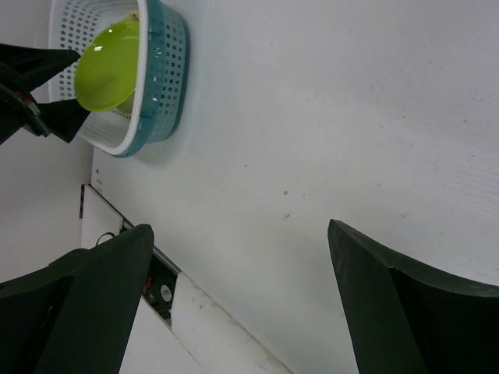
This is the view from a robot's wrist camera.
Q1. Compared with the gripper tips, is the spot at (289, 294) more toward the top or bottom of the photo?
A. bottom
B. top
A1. A

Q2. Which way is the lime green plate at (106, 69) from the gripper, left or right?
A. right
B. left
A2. B

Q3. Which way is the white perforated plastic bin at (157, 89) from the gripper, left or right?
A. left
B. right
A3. A

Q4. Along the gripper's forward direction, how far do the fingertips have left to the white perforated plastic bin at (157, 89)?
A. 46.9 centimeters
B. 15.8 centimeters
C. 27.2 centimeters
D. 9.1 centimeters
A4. C

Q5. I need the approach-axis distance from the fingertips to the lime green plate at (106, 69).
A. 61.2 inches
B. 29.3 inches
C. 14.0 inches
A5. C

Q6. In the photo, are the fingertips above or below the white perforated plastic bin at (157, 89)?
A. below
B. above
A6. A

